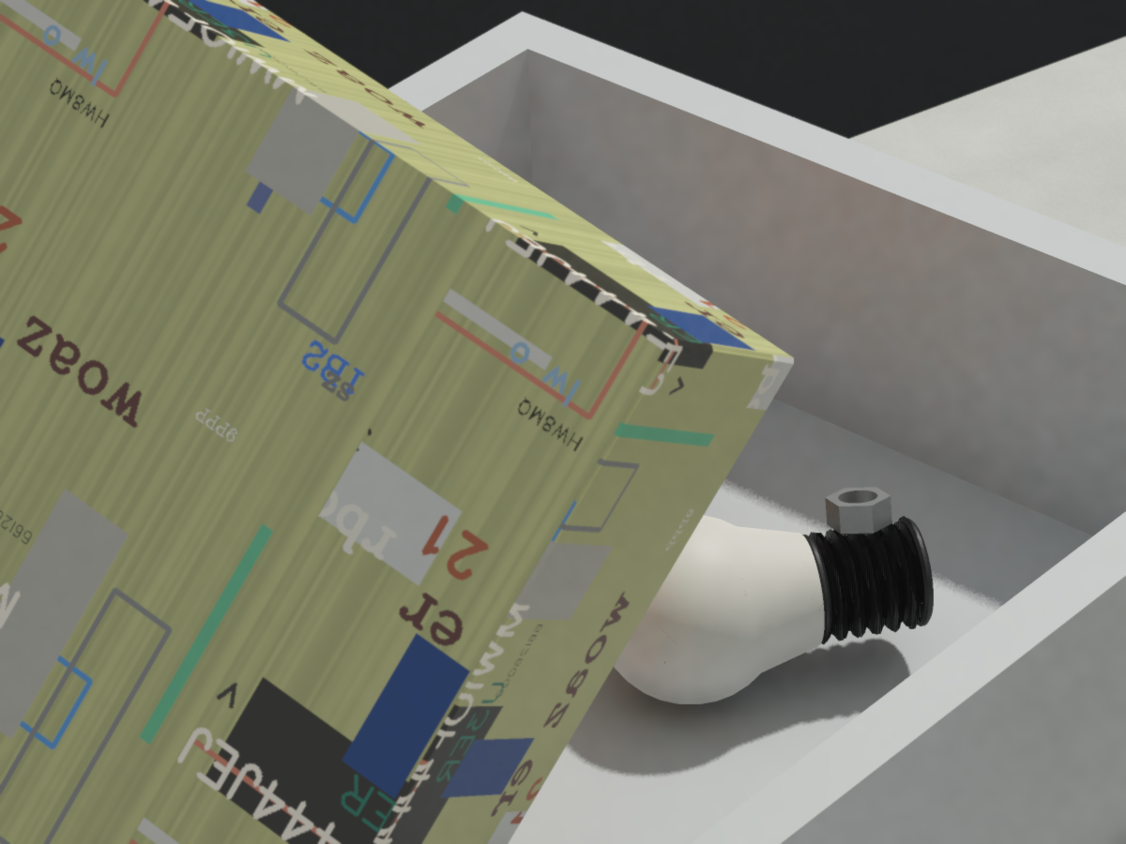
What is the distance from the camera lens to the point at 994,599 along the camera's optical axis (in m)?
1.157

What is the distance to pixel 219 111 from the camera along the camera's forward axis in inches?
35.37

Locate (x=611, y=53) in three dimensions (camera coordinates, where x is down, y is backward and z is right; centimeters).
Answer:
(-9.1, -123.2, 1.2)

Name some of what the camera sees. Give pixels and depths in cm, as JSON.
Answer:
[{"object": "bulb", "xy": [770, 604], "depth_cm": 110.7}]

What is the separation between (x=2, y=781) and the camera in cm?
91.0

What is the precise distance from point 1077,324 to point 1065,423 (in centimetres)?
2.9

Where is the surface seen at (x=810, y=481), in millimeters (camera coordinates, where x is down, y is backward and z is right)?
(14, -1200, 60)

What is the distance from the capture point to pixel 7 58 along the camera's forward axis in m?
0.916

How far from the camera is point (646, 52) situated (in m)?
1.621

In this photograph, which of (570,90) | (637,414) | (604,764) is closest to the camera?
(637,414)

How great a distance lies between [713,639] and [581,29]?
1.740ft

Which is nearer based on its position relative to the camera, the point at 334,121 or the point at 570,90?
the point at 334,121

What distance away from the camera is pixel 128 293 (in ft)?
2.966

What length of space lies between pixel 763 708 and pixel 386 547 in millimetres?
258

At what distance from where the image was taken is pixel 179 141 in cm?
90.1

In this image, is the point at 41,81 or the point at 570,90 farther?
the point at 570,90

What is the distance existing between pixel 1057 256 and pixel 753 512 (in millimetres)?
100

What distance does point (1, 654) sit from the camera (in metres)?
0.911
